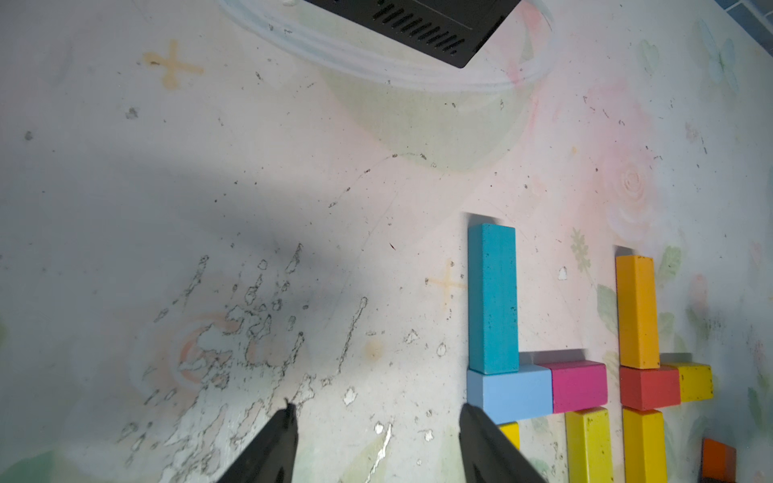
Find the true width of the light blue block at pixel 492,326.
a: 0.3 cm
b: 0.7 cm
c: 3.1 cm
d: 1.4 cm
Answer:
c
Depth of the light blue block at pixel 492,326 from the viewer?
a: 16.9 cm
b: 7.7 cm
Answer:
a
